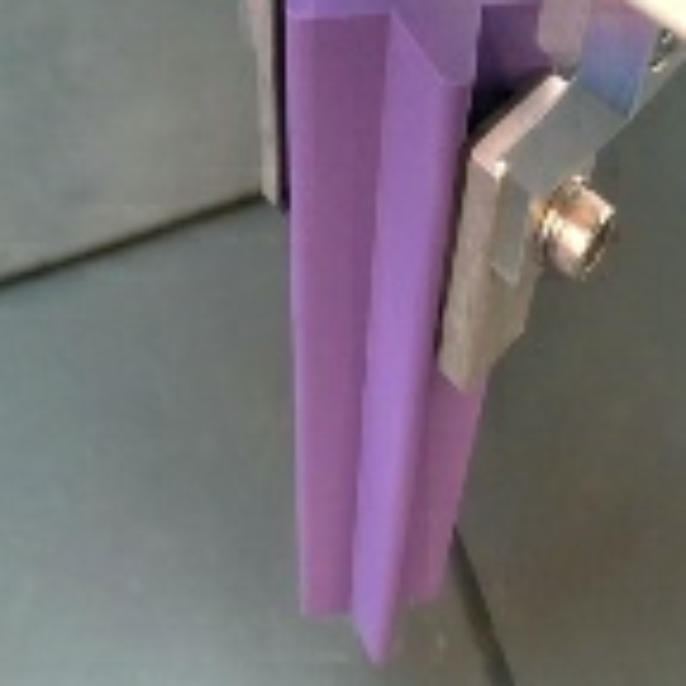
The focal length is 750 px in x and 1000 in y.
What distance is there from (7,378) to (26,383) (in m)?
0.010

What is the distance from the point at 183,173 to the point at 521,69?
291 mm

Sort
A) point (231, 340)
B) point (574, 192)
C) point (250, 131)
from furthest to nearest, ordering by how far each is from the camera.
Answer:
point (250, 131) > point (231, 340) > point (574, 192)

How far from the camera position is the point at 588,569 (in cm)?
26.0

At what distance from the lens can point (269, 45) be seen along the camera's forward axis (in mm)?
139

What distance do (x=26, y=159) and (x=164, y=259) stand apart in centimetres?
7.6

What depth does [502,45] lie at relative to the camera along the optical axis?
124 mm

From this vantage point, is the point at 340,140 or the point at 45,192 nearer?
the point at 340,140

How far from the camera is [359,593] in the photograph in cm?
21.0

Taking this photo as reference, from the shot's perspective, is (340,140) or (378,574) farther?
(378,574)

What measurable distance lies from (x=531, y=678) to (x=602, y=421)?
2.93 inches

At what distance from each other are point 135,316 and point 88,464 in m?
0.065

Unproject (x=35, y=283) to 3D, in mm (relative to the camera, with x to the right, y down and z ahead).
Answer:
(-158, -23, 383)

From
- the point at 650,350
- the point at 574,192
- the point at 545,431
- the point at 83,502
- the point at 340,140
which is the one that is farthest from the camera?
the point at 83,502

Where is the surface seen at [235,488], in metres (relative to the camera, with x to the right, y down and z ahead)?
(-0.047, 0.048, 0.324)

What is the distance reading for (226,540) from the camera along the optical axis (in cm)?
31.3

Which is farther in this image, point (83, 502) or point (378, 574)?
point (83, 502)

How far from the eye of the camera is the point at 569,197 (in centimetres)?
11.0

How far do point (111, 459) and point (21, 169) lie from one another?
4.92 inches

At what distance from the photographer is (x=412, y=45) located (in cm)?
12.1

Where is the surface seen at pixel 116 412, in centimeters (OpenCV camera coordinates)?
(-10.5, 2.4, 34.5)

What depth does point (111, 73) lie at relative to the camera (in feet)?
1.235

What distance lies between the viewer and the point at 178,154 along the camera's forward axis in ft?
1.275
